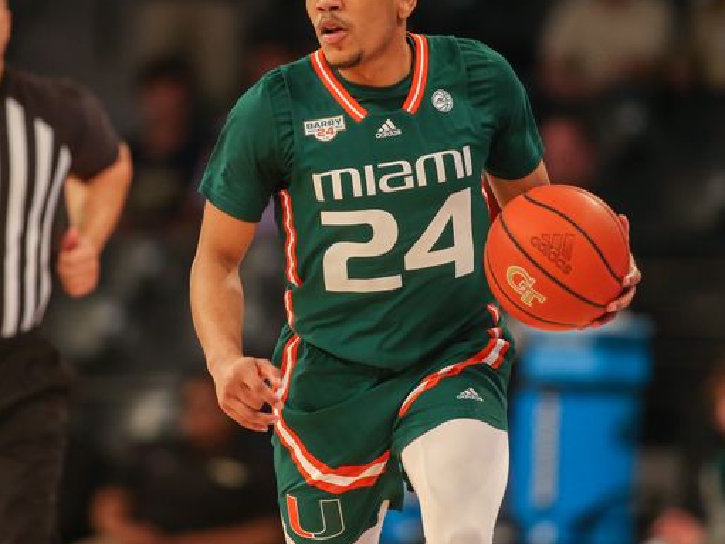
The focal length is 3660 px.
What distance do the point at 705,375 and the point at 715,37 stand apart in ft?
13.1

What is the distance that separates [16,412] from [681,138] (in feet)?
38.7

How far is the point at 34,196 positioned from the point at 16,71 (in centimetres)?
53

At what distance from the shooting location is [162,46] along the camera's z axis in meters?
25.0

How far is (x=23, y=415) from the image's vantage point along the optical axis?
448 inches

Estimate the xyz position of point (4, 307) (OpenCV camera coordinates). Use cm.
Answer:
(-113, 11, 1155)

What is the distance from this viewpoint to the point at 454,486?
935cm

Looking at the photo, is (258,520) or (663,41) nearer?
(258,520)

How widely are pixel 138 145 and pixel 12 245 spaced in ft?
38.8

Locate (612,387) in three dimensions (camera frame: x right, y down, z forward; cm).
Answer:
(123, 57, 1803)

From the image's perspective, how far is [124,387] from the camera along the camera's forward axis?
21.3 meters

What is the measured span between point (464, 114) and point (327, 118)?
414 mm

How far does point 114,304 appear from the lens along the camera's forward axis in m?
22.1

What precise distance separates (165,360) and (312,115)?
12484 mm

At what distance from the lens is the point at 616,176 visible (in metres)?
22.3

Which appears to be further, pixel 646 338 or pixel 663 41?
pixel 663 41

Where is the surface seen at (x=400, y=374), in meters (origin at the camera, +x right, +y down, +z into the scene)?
(0.10, 0.28, 9.91)

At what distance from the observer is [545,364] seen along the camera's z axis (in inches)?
700

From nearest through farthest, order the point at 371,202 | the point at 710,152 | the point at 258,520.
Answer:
the point at 371,202
the point at 258,520
the point at 710,152

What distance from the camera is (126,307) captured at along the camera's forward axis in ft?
72.8

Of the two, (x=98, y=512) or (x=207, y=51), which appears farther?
(x=207, y=51)

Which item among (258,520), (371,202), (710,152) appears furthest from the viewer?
(710,152)

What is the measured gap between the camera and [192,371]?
2047 centimetres
